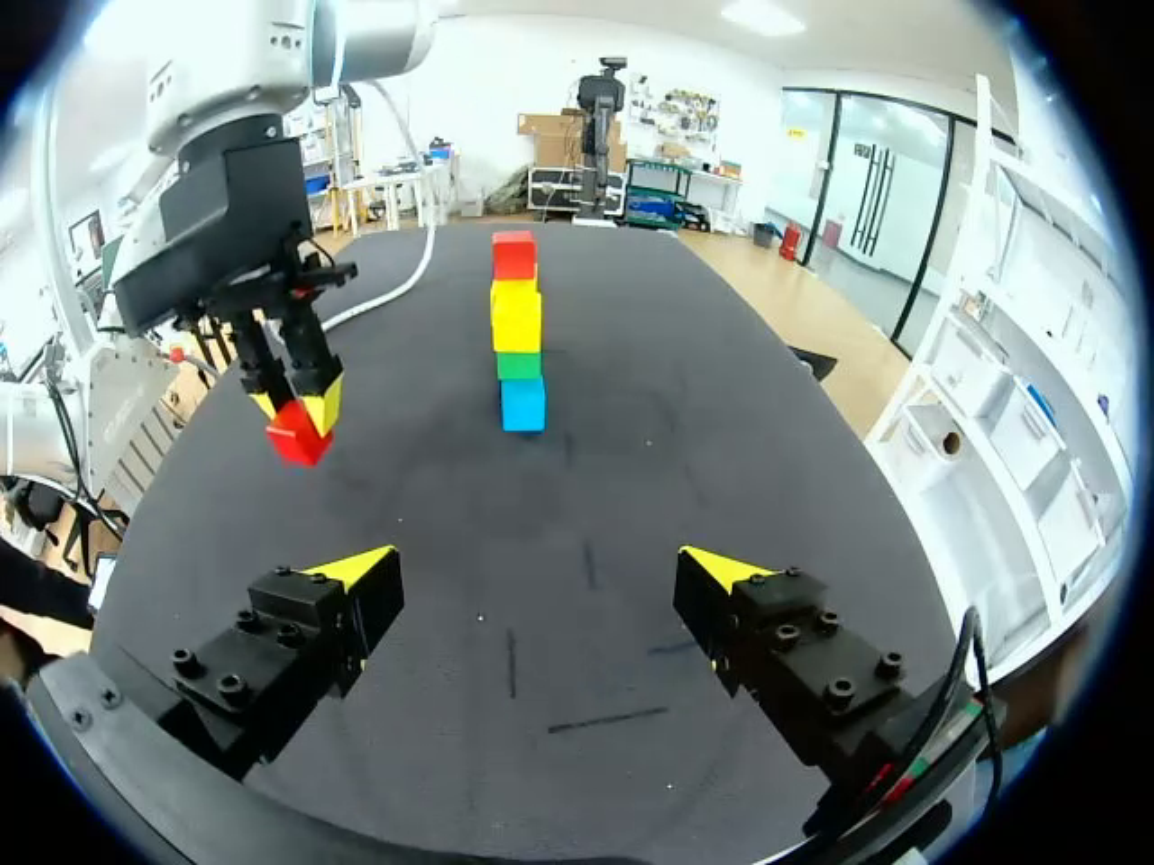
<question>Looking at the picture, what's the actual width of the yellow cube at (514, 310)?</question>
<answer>about 3.2 centimeters</answer>
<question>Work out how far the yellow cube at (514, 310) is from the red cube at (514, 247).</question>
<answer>about 5.7 centimeters</answer>
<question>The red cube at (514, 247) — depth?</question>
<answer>about 24.9 centimeters</answer>
